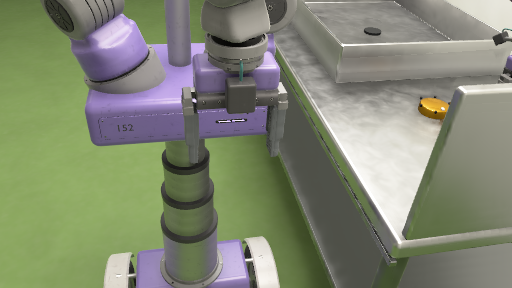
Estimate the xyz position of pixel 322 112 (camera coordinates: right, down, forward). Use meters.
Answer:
(0.189, -0.090, 1.184)

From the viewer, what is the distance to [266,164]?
2342 millimetres

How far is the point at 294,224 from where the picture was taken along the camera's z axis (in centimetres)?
198.3

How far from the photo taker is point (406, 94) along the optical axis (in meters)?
1.300

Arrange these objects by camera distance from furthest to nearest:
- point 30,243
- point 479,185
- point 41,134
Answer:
point 41,134
point 30,243
point 479,185

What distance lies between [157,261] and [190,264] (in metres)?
0.173

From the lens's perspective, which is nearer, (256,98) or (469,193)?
(256,98)

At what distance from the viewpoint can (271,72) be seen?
465 mm

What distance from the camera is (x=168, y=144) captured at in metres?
1.006

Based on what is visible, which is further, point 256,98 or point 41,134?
point 41,134

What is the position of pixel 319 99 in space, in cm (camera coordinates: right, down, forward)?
(19.0, -13.3, 124.4)

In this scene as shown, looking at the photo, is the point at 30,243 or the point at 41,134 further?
the point at 41,134

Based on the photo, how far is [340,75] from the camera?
51.89 inches

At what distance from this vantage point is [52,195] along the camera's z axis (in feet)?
6.734

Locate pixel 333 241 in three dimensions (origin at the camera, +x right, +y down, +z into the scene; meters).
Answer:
(0.268, 0.337, 1.439)

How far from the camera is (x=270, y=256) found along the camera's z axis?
137.5cm

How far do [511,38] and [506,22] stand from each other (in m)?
1.263

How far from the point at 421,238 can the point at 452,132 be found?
254mm

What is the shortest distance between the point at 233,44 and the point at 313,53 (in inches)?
43.96

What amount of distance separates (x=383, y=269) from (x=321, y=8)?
4.401ft

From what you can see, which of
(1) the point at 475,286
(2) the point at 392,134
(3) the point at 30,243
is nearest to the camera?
(2) the point at 392,134

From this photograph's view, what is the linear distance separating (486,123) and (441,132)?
69mm

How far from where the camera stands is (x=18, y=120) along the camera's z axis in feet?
8.402
